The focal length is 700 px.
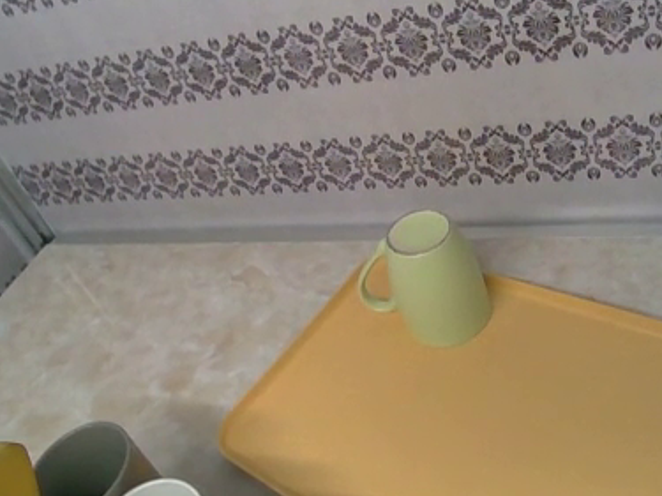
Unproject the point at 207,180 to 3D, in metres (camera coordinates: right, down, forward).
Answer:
(-0.151, -0.083, 0.855)

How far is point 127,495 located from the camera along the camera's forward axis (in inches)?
18.76

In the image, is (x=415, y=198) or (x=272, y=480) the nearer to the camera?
(x=272, y=480)

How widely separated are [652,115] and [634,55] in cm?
6.2

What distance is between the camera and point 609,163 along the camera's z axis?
65.0 centimetres

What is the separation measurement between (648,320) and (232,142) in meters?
0.48

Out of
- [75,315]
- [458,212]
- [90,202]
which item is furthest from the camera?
[90,202]

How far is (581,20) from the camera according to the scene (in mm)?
567

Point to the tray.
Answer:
[572,436]

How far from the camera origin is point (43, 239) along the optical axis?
103.9cm

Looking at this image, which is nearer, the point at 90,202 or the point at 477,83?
the point at 477,83

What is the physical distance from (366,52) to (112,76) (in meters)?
0.31

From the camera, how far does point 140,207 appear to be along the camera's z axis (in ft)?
3.06

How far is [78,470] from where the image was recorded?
0.53m

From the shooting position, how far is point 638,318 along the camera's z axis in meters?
0.56

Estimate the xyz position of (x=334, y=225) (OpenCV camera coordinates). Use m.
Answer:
(0.005, -0.028, 0.826)

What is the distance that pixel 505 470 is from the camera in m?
0.51

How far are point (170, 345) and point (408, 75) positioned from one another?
37.1 cm
